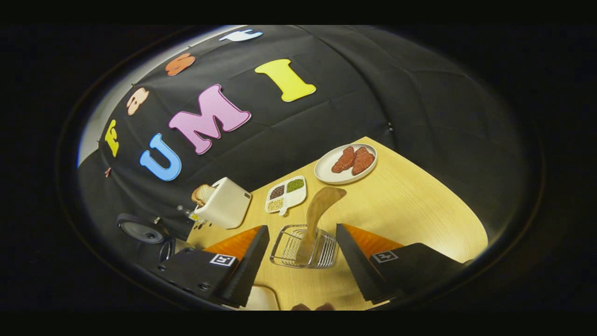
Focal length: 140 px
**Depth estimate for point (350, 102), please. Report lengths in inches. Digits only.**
19.8

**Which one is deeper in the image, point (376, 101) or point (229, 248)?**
point (376, 101)

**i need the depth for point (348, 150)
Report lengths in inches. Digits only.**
16.7

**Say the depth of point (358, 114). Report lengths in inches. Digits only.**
21.3

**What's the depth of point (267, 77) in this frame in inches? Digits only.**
15.5

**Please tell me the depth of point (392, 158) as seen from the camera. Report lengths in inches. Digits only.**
12.3

